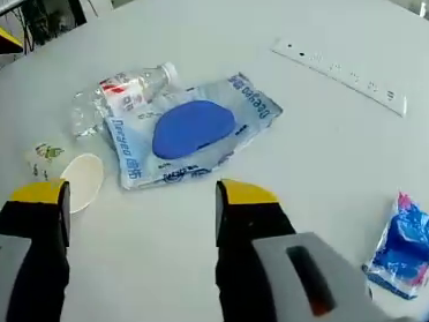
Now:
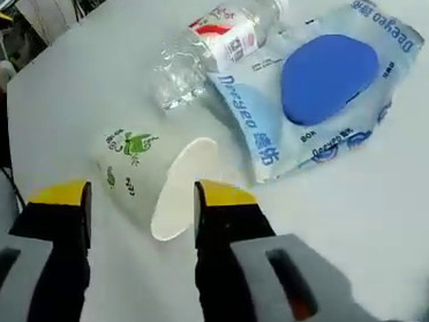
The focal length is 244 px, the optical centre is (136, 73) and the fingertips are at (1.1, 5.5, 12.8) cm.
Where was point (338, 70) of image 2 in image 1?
[198, 126]
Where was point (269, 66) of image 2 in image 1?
[150, 117]
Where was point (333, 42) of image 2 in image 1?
[202, 106]
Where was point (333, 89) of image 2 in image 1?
[191, 138]
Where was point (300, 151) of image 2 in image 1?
[155, 174]
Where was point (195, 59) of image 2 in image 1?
[98, 106]
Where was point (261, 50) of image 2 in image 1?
[148, 105]
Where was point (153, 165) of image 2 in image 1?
[58, 166]
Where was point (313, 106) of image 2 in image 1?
[172, 148]
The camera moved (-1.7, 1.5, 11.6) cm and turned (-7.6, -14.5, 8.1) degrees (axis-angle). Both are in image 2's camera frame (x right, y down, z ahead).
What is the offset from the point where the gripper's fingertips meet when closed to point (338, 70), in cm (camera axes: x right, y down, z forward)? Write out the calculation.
Same point in image 1: (198, 126)
Lens distortion: too large to triangulate
Depth ≈ 15.4 cm
Right of the camera ≈ 17.1 cm
Down from the camera ≈ -0.2 cm
From the fingertips = (right, down, depth) - fingertips = (17.1, -0.2, 15.4) - (1.1, 5.5, 12.8) = (16.0, -5.7, 2.6) cm
Would the fingertips close on that exact spot? no
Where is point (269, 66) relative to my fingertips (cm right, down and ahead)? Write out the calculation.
Same point in image 1: (150, 117)
Lens distortion: too large to triangulate
Depth ≈ 20.0 cm
Right of the camera ≈ 12.2 cm
Down from the camera ≈ -0.6 cm
From the fingertips = (right, down, depth) - fingertips = (12.2, -0.6, 20.0) - (1.1, 5.5, 12.8) = (11.1, -6.1, 7.2) cm
Would the fingertips close on that exact spot? no
